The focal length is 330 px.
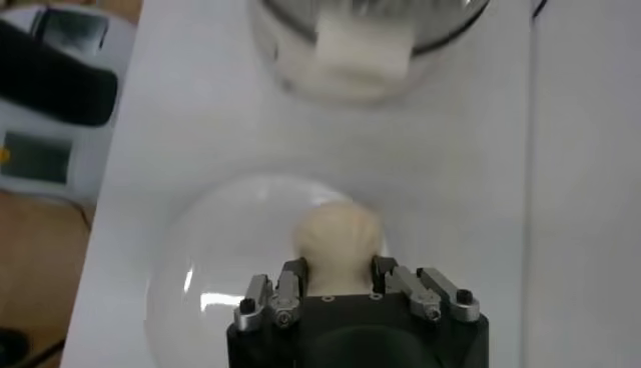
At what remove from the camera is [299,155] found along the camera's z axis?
464 mm

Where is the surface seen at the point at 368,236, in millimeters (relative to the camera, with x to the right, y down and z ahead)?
(32, 33, 235)

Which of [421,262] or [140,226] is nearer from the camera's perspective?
[140,226]

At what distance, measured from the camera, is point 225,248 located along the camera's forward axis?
0.43 m

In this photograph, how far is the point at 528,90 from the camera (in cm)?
53.2

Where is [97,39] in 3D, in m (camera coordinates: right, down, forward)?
(-0.662, -0.442, 0.957)

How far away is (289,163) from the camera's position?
459 mm

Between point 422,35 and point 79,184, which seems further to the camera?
point 79,184

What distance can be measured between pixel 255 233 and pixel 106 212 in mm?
189

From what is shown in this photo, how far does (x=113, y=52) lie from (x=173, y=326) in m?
0.89

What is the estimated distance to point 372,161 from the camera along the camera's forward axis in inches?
18.84

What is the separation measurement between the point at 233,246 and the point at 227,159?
117mm

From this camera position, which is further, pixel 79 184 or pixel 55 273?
pixel 55 273

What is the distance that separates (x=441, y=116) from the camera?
504 mm

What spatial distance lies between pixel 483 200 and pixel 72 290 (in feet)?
3.98

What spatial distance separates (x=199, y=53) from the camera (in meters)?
0.46

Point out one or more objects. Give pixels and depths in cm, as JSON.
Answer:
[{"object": "plate", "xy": [190, 290], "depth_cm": 41.3}, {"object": "baozi", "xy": [337, 245], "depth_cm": 23.1}]

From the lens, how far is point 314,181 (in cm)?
45.6
